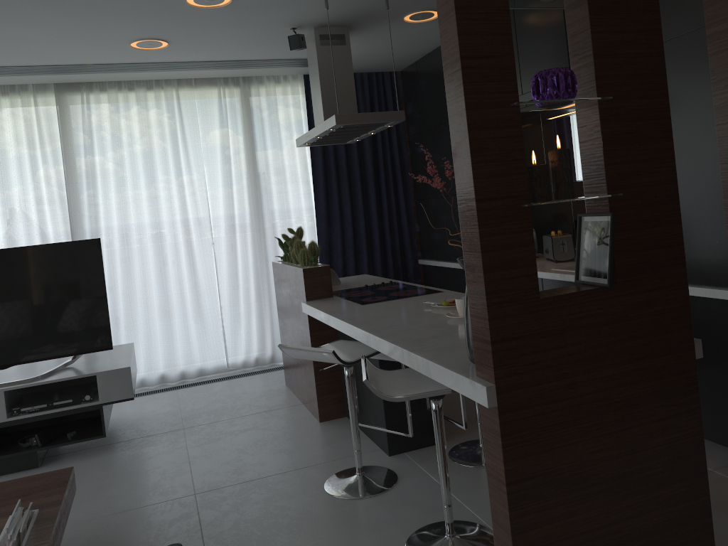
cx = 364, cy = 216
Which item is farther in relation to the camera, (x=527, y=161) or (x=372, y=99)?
(x=372, y=99)

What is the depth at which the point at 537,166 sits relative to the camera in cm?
186

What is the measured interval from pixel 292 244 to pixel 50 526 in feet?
8.05

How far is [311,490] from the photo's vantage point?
295 cm

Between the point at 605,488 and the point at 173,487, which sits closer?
the point at 605,488

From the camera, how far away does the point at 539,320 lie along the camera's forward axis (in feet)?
5.95

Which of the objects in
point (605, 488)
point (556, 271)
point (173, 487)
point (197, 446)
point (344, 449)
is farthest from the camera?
point (556, 271)

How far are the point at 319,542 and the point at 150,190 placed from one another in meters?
3.53

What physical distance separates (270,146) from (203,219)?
2.89 feet

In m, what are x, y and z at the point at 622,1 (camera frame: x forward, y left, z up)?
(1.94, -0.80, 0.67)

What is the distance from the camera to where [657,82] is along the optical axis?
197 centimetres

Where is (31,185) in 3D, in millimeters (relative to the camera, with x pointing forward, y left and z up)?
(5039, 2667, 249)

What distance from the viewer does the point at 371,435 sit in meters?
3.51

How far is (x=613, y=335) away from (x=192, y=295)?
414 cm

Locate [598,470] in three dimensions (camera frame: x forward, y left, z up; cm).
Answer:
(187, -70, -75)

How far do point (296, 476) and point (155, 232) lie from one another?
9.19 ft

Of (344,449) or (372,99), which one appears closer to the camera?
(344,449)

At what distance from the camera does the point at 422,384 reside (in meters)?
2.27

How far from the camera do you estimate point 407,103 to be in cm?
586

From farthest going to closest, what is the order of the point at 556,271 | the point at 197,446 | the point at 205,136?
the point at 205,136
the point at 556,271
the point at 197,446

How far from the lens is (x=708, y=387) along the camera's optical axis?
295cm

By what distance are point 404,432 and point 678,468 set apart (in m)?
1.36

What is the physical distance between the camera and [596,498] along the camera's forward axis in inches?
73.4
